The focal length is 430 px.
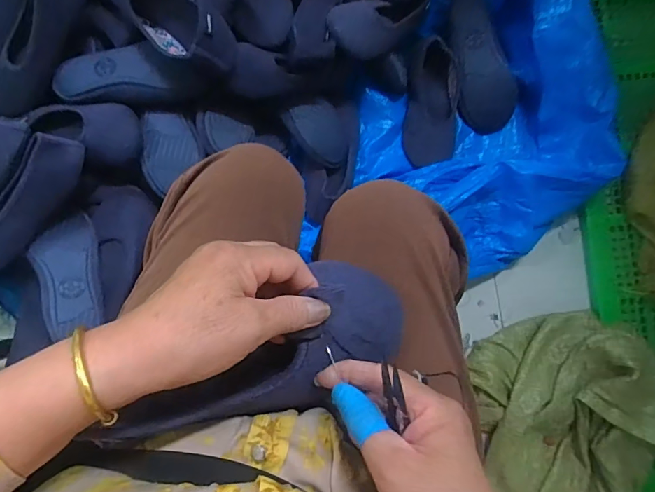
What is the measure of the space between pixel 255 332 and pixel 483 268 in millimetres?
685

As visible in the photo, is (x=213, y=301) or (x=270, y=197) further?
(x=270, y=197)

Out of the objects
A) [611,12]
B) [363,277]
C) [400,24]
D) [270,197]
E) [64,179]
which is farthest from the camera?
[611,12]

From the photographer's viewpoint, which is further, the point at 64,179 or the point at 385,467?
the point at 64,179

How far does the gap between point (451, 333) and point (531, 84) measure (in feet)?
2.195

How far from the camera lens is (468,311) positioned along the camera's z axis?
85.5 centimetres

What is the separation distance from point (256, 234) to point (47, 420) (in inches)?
8.00

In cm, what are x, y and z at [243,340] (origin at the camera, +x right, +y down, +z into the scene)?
(-4.6, 5.1, 22.5)

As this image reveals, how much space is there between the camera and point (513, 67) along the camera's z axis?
32.84 inches

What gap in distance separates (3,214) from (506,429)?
89.5 cm

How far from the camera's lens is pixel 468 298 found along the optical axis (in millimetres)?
860

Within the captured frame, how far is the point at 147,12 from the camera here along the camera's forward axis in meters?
0.621

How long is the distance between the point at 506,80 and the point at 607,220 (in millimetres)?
337

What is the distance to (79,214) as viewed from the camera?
66.1cm

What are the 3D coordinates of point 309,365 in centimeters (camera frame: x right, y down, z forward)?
(-1.3, 8.2, 29.2)

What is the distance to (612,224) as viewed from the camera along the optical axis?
88.4cm

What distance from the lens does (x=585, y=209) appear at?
87.8 cm

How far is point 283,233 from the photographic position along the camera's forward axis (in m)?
0.367

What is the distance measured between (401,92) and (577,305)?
0.531m

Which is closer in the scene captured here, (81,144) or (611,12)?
(81,144)

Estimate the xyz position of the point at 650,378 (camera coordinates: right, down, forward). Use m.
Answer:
(0.551, 0.227, 0.788)

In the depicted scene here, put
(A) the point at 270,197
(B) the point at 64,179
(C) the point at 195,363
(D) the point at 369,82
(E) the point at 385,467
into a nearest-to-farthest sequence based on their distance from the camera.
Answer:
(C) the point at 195,363 → (E) the point at 385,467 → (A) the point at 270,197 → (B) the point at 64,179 → (D) the point at 369,82

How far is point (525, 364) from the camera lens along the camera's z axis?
2.726 feet
